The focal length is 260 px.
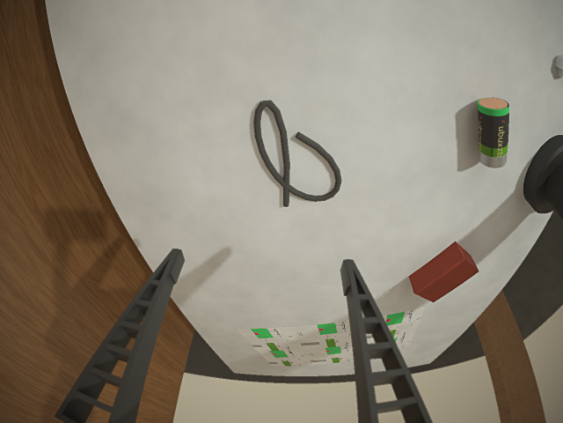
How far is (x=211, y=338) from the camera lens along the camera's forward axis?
1.399ft

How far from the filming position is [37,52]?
0.627 ft

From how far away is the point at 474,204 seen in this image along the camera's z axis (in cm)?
20.4

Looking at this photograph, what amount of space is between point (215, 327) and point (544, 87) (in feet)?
1.720

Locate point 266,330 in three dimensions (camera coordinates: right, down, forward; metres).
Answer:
(-0.023, 0.187, 0.379)

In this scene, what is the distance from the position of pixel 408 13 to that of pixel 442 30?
27 millimetres

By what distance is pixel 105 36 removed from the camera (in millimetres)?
128

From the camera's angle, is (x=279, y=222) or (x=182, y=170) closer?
(x=182, y=170)

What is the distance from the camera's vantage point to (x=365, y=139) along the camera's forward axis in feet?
0.579

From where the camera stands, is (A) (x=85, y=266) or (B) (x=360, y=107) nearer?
(B) (x=360, y=107)

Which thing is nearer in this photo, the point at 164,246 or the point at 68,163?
the point at 164,246

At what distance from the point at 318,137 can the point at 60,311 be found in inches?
16.01

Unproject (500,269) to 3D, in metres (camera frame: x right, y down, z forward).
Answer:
(0.314, 0.082, 0.268)

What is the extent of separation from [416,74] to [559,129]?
18.5cm

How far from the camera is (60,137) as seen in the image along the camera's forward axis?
271 millimetres

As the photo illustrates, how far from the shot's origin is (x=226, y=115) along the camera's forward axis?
6.74 inches

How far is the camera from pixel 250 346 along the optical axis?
0.435m
